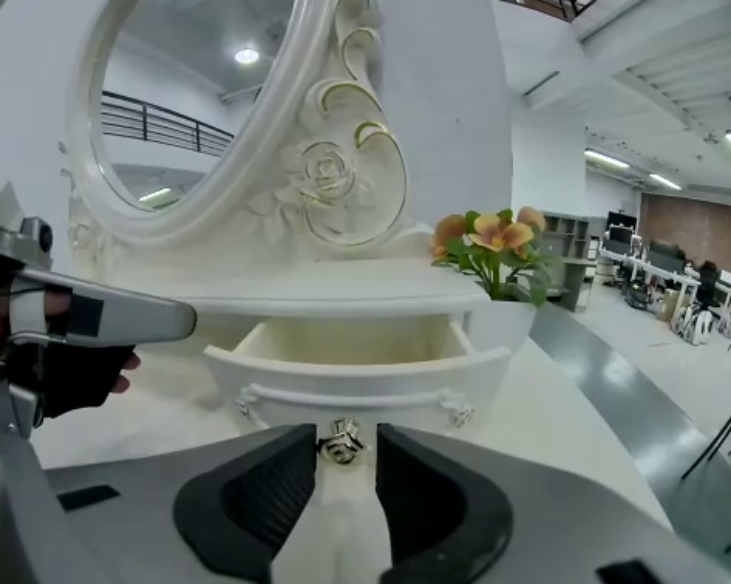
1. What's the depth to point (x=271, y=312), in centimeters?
15.0 centimetres
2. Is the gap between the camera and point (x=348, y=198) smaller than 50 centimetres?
yes
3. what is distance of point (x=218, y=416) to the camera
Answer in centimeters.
16.0 centimetres
